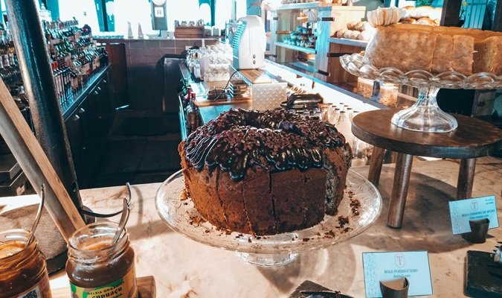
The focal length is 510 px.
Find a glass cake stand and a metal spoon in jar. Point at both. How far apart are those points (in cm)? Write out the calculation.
Glass cake stand: pixel (274, 242), depth ≈ 72.3 cm
Metal spoon in jar: pixel (37, 214), depth ≈ 55.9 cm
Offset across the image ≈ 27.4 cm
Depth offset = 72.3 − 55.9 = 16.4 cm
Straight-line distance = √(offset across the image² + depth offset²) = √(27.4² + 16.4²) = 31.9 cm
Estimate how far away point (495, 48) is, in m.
0.820
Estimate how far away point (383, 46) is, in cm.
88.9
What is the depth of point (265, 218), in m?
0.760
